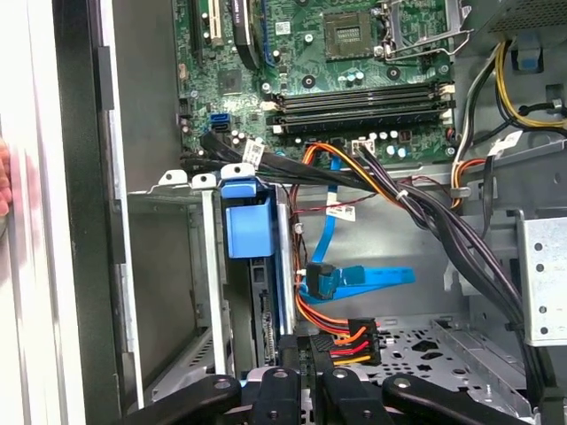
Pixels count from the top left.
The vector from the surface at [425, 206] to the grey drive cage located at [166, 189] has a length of 177 mm.
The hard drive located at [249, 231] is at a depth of 179 mm.
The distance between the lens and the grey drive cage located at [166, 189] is 194 mm.
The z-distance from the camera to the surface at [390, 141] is 307 mm.
